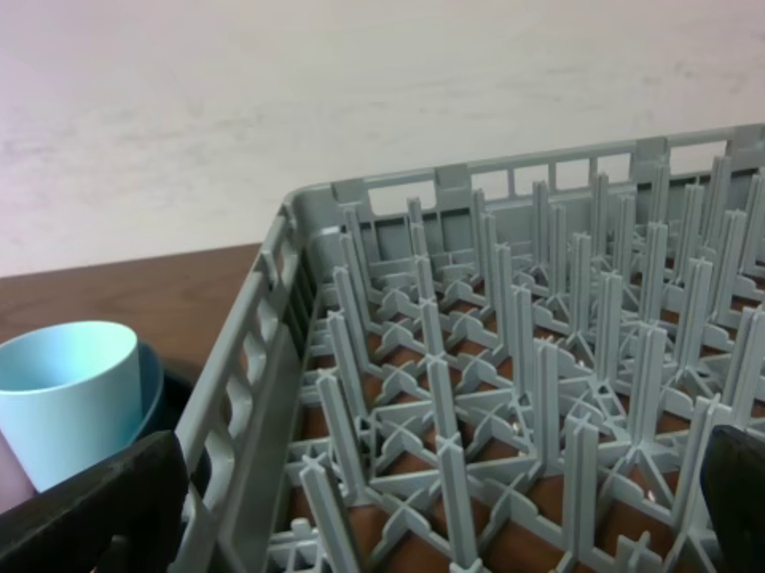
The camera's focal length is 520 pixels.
the large grey plastic dishwasher rack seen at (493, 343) L-R distance from jaws: right 4 cm
camera-to-light blue cup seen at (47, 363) distance: 30 cm
forward TCP travel left to the large grey plastic dishwasher rack: 26 cm
the light blue cup horizontal side vs hand: left
